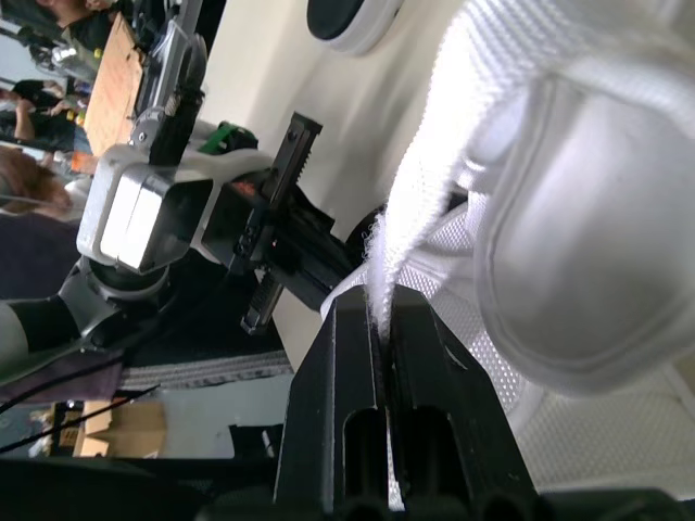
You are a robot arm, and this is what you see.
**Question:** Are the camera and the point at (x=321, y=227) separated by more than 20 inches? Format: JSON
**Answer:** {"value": false}

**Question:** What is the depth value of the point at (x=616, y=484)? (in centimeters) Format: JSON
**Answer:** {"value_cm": 9.0}

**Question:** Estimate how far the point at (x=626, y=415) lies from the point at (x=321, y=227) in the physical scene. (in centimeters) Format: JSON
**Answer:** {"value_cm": 14.6}

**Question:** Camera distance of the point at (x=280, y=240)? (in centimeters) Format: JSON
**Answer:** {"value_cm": 19.5}

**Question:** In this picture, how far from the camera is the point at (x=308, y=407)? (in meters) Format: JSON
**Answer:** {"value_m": 0.063}

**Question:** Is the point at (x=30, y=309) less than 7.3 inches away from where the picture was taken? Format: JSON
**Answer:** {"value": false}

